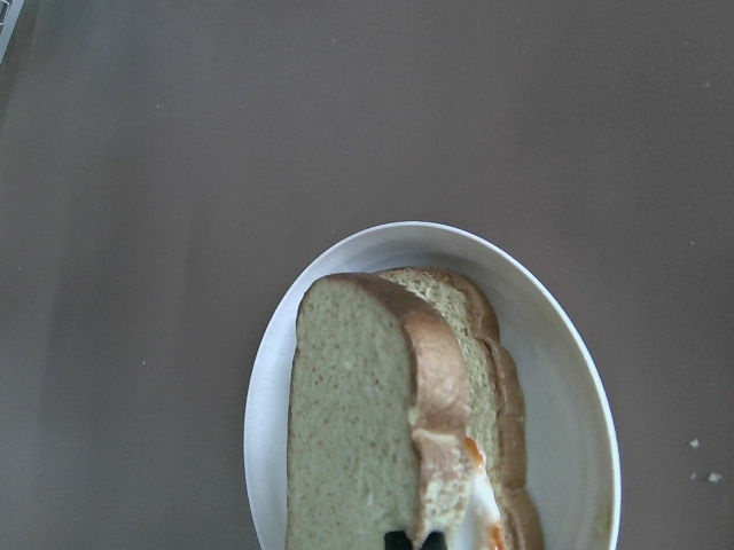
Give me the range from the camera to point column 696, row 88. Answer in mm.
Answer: Close to 197 mm.
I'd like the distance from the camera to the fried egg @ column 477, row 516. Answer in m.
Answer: Depth: 0.201 m.
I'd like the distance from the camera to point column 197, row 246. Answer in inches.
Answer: 16.3 in or so.
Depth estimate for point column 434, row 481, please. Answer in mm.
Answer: I'd estimate 124 mm.
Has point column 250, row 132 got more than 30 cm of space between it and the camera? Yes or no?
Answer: yes
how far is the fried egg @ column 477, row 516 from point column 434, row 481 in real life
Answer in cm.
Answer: roughly 9.1 cm
